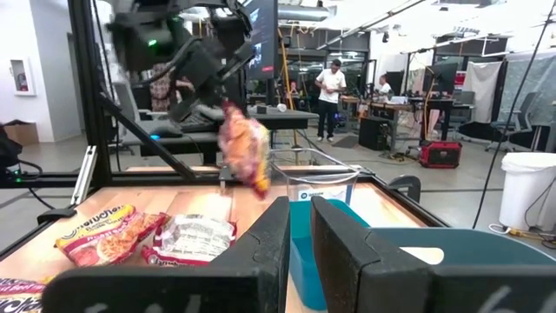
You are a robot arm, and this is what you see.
measured depth of the orange-yellow Maruchan packet at [101, 243] - 37 cm
horizontal and vertical fingertip correction for the orange-yellow Maruchan packet at [101, 243] - Left by 24 cm, then down by 18 cm
